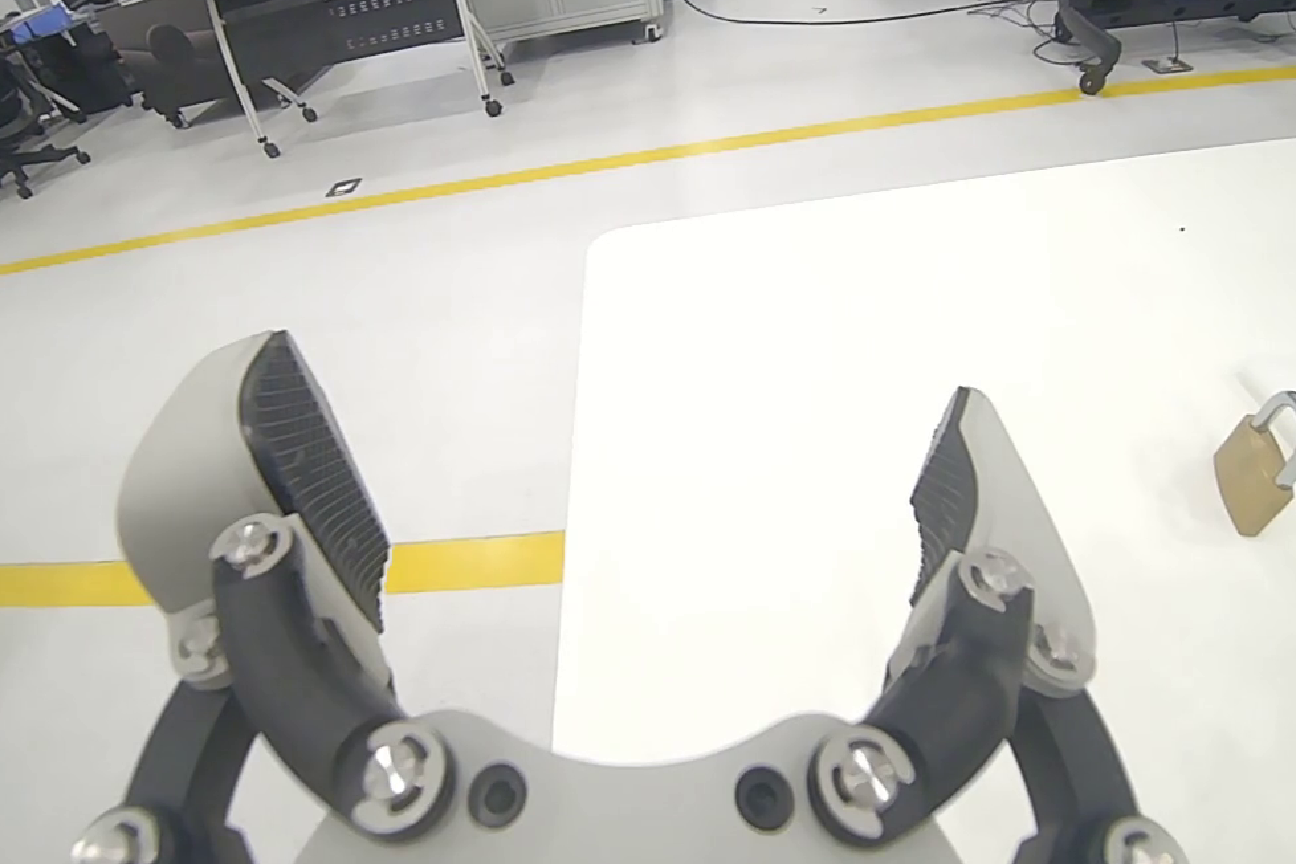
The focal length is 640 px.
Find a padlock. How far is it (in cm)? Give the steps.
Position in the image: (1254, 481)
Edge pixels: (1232, 430), (1295, 485)
Span in pixels = √((1295 − 1232)² + (485 − 430)²) = 84 px
True span ≈ 3.4 cm
Distance from the camera = focal length × true span ÷ span in pixels = 640 × 3.4 ÷ 84 = 25.9 cm
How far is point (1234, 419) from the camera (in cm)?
31.0
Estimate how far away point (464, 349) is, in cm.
163.6
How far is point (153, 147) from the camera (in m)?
3.308
